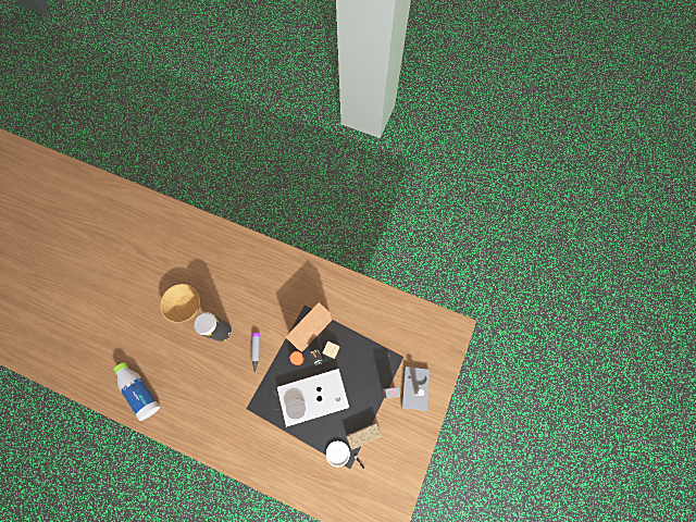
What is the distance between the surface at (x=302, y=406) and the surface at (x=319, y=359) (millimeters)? 116
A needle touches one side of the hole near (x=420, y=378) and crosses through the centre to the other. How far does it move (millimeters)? 30
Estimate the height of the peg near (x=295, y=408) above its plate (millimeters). 23
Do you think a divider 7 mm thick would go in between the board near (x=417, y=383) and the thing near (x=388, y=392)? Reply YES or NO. YES
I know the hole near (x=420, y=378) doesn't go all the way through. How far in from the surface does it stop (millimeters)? 10
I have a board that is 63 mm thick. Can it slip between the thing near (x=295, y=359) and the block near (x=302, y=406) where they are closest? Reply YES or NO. NO
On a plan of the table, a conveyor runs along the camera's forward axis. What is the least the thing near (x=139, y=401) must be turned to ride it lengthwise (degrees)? 38
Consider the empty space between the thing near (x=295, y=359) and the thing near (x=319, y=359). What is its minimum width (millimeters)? 21
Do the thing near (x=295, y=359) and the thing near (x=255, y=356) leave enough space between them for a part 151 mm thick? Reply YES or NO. NO
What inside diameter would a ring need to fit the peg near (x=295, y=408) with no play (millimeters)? 47
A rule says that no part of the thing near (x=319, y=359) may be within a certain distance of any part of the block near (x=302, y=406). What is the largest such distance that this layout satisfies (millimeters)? 23
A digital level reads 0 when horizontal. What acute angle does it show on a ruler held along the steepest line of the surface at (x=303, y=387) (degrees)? 0
